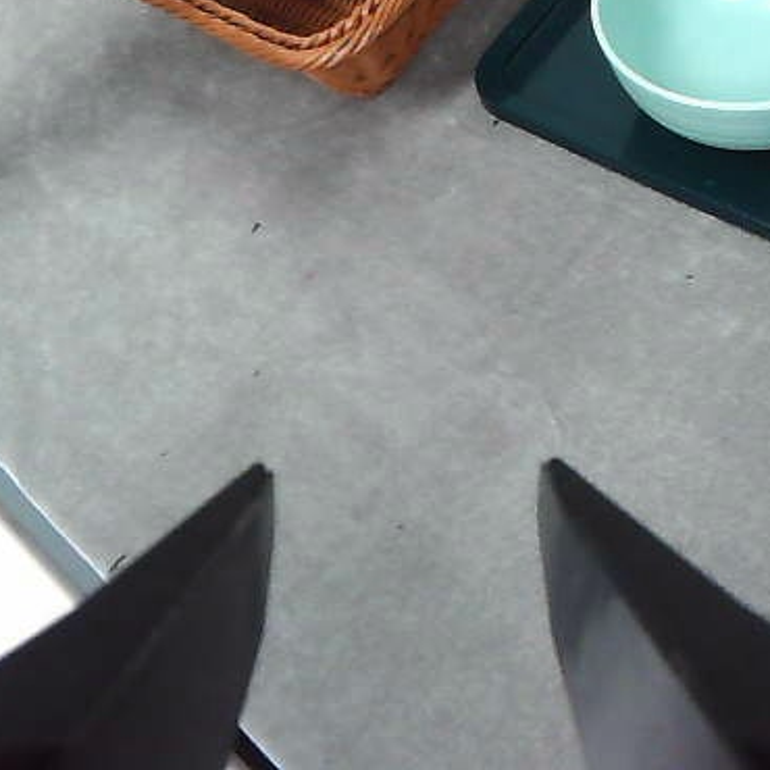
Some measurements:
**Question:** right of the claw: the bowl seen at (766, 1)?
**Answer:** Yes.

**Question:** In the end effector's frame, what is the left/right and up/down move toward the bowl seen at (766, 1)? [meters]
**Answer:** 0.154 to the right, 0.033 up

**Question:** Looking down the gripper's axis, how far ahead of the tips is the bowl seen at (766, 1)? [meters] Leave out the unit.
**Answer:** 0.308

